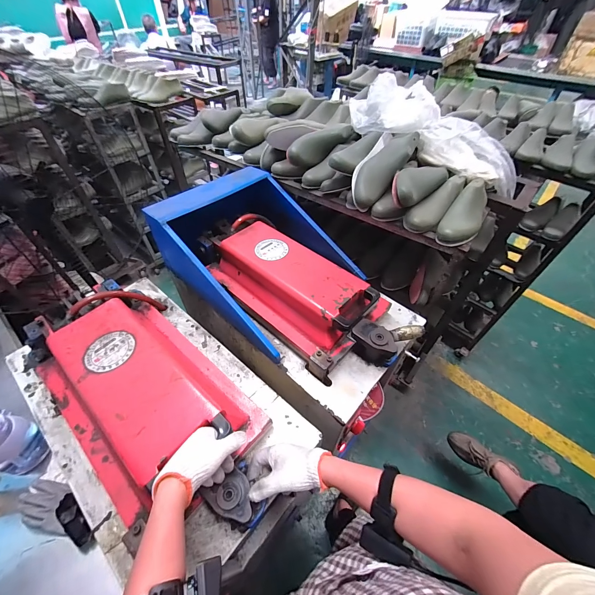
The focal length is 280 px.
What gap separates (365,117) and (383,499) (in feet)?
3.154

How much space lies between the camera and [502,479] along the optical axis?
39.25 inches

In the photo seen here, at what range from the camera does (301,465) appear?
47.5 cm

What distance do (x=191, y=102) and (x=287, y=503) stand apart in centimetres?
203.9

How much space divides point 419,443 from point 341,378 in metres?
1.011

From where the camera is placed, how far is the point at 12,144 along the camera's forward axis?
137.3 cm

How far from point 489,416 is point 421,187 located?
4.646 ft

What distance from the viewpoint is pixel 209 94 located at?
67.17 inches

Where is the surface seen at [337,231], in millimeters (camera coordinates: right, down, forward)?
(157, -259, 1120)

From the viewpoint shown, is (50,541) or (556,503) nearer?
(50,541)

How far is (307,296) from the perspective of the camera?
0.697m

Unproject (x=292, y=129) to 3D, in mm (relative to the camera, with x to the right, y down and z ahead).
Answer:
(-15, -548, 923)

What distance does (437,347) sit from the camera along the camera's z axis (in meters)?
1.785

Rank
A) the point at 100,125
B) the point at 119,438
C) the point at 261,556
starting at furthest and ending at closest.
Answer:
the point at 100,125 → the point at 261,556 → the point at 119,438

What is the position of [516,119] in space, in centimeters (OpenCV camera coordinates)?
(99.3, -80.5, 128.5)

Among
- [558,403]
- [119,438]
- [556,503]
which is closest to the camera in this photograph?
[119,438]

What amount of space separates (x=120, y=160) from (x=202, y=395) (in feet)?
5.419

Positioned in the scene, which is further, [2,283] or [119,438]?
[2,283]

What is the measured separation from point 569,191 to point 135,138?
7.147 feet

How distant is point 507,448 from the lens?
56.91 inches

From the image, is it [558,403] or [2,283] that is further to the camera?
[558,403]

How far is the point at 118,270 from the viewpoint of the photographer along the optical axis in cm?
195.9

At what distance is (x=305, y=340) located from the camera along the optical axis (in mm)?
716
